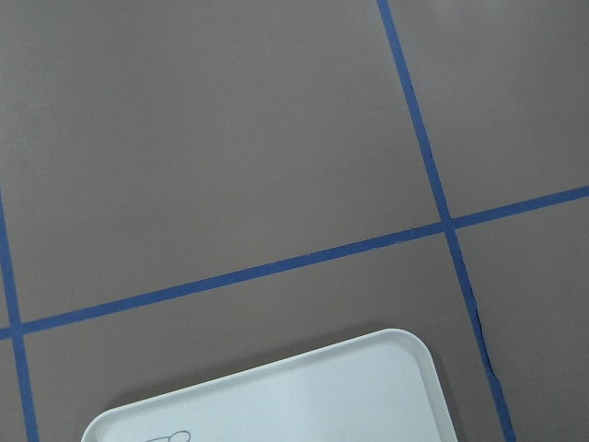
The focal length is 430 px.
Can you tell how far the spot at pixel <480, 118> is from the camera (metres)? 0.411 m.
Where along the depth axis is the spot at pixel <588, 389>, counting from the camera (metres)? 0.377 m.
How much is the distance from the spot at pixel <588, 389> to the spot at pixel <477, 76> (metres)? 0.305 m.
How far back from the lens is the spot at pixel <35, 393> (metres)? 0.373 m.
Report the depth value at the spot at pixel <385, 297>. Report lengths in metres. 0.387 m.
Find the distance between the spot at pixel <385, 297> and the spot at pixel <480, 118>. Report lengths in metres. 0.196 m.
